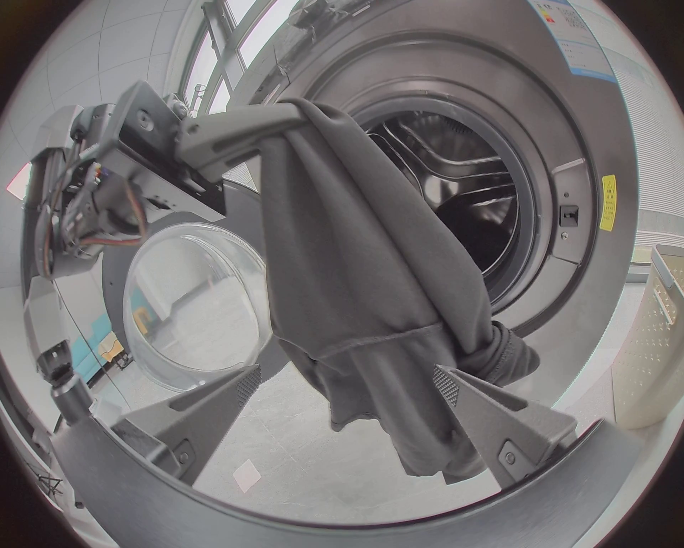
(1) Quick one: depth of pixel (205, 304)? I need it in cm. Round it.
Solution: About 29 cm.
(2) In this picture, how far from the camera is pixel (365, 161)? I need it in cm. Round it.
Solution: Depth: 8 cm.
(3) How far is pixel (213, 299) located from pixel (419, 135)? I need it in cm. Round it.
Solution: Around 58 cm.
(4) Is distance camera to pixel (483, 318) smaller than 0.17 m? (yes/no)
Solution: Yes
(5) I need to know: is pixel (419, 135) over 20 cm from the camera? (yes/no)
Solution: Yes
